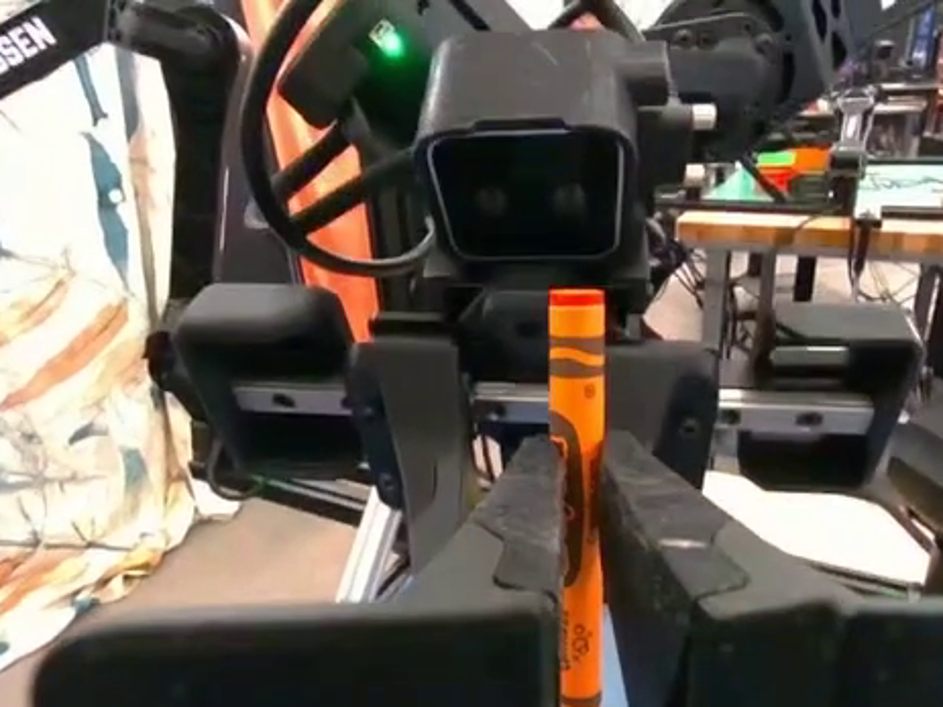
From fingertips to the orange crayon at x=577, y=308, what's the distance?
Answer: Around 2.8 centimetres, I'd say.
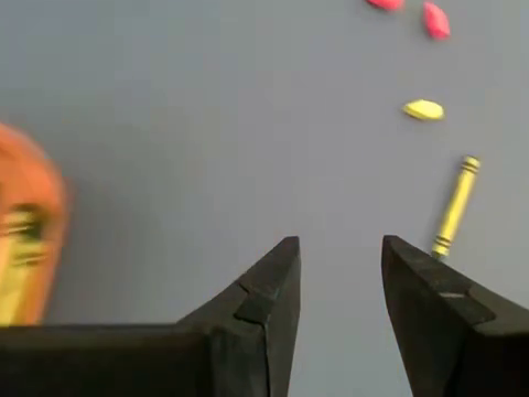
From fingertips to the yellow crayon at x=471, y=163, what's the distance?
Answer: Around 21.1 centimetres, I'd say.
